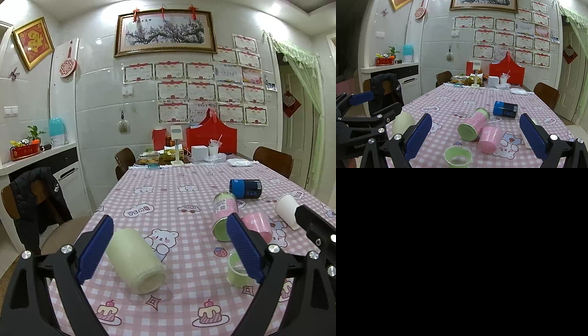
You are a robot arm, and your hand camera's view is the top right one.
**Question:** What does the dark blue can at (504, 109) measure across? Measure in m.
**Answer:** 0.065 meters

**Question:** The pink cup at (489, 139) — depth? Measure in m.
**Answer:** 0.261 meters

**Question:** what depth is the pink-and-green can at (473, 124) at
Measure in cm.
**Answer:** 31.0 centimeters

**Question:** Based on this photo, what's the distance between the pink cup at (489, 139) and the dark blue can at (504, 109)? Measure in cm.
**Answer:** 22.6 centimeters

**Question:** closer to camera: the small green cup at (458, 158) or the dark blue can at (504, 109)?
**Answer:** The small green cup

